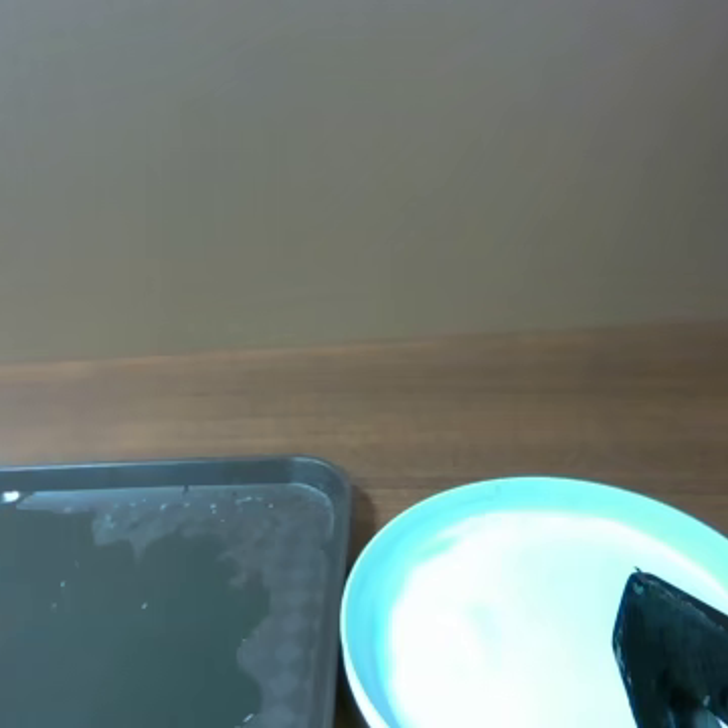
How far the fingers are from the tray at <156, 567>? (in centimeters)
30.9
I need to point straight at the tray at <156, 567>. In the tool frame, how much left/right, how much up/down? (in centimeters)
left 8.6, down 19.5
